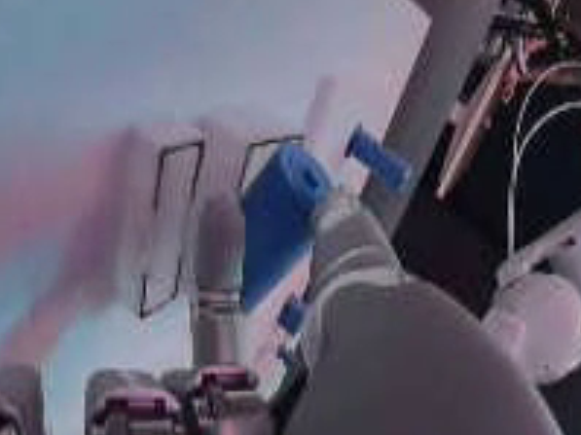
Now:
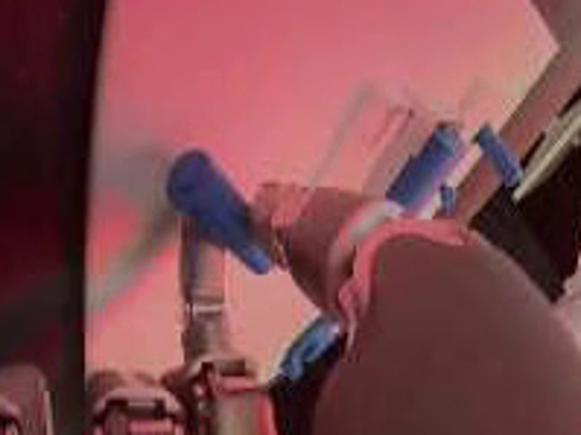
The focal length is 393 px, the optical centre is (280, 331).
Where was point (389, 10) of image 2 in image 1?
[114, 28]
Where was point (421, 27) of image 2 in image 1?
[190, 35]
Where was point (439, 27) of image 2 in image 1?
[223, 27]
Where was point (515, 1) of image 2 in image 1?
out of view
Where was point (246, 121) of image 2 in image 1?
out of view
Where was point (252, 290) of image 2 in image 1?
hidden
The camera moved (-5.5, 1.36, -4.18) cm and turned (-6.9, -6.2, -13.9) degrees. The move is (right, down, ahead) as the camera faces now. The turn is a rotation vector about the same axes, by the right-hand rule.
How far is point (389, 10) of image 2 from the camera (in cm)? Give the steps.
In image 1: (114, 28)
Lens distortion: too large to triangulate
Depth ≈ 11.9 cm
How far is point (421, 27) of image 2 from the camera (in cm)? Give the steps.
In image 1: (190, 35)
Lens distortion: too large to triangulate
Depth ≈ 13.7 cm
